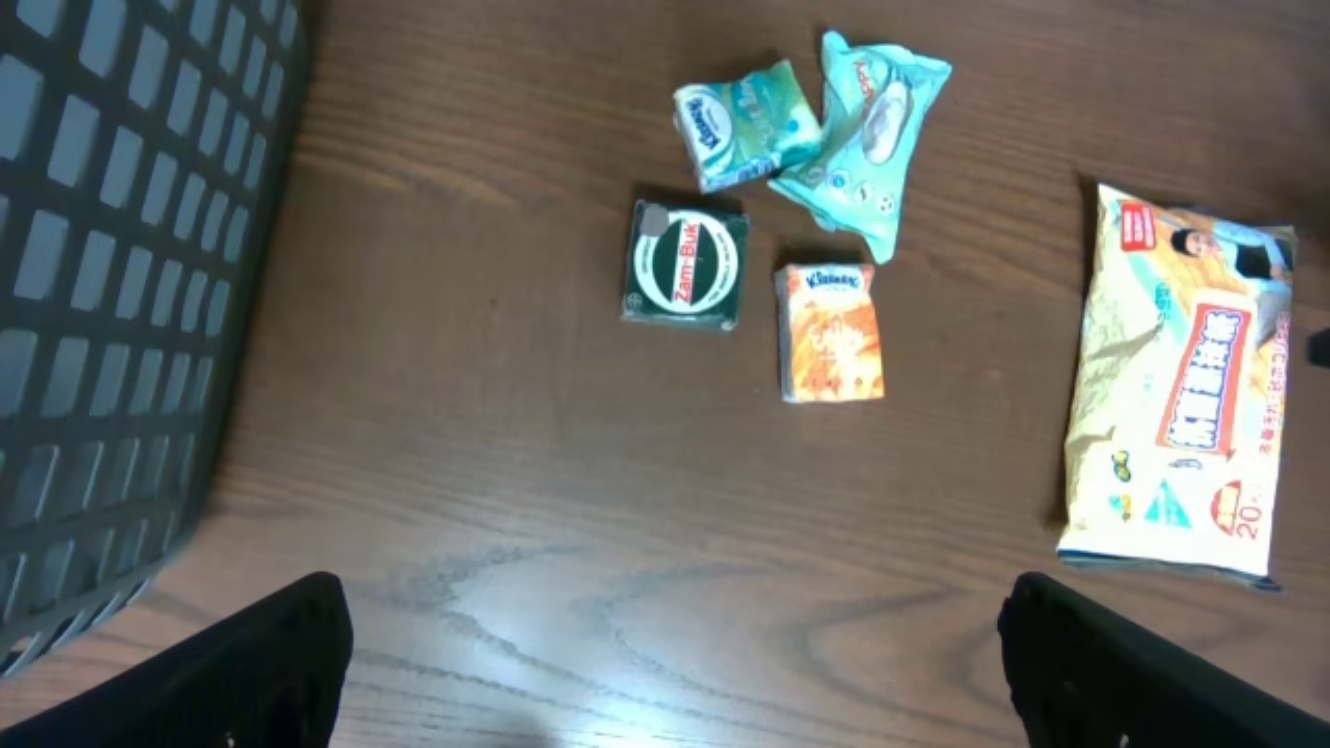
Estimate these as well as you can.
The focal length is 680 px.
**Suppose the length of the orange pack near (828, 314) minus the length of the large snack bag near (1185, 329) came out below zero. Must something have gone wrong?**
no

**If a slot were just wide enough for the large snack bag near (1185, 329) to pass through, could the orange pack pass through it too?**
yes

